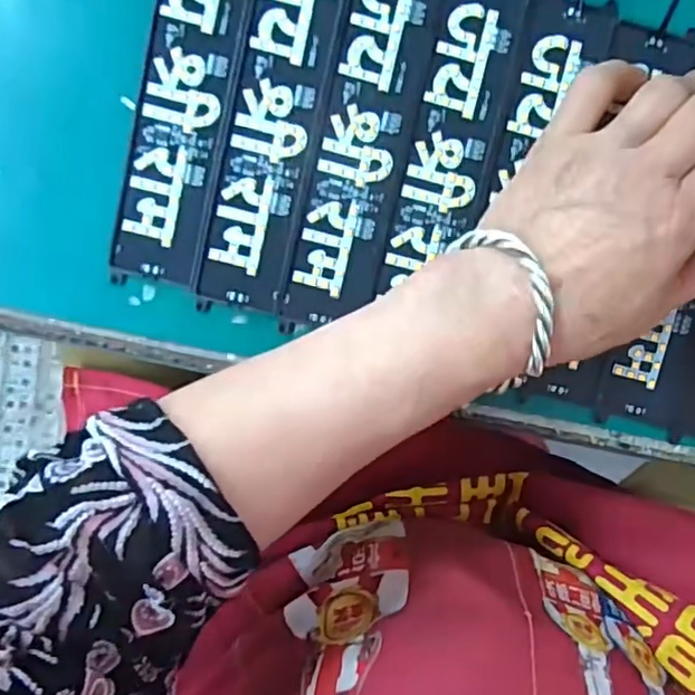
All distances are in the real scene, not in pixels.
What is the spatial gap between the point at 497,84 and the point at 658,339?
13.8 centimetres

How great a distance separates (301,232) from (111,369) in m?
0.14

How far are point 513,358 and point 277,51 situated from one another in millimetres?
169

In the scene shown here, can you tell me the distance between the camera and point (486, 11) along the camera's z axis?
0.29 m

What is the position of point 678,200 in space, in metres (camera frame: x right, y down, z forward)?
(0.127, -0.057, 0.240)

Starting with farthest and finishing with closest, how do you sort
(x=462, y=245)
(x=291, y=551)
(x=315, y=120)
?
(x=291, y=551) > (x=315, y=120) > (x=462, y=245)

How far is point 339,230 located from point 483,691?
0.696 feet

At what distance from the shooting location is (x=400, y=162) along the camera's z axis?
0.993 ft

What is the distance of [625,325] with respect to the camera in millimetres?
256

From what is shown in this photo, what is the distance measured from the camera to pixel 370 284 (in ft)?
1.02

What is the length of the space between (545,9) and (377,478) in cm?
28.1

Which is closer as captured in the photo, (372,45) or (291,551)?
(372,45)

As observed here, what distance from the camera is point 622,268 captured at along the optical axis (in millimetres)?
245

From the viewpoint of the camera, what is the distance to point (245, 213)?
314 millimetres

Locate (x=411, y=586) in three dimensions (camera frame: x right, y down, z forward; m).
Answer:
(0.034, 0.121, 0.333)

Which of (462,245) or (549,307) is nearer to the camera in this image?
(549,307)

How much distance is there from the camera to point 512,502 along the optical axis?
0.41m

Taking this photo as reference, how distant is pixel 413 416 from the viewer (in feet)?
0.84

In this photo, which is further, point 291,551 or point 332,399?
point 291,551

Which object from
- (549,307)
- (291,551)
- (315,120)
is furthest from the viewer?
(291,551)

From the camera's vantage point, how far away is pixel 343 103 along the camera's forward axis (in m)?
0.30

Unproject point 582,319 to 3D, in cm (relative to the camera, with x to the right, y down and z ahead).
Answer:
(9.4, -1.2, 25.3)
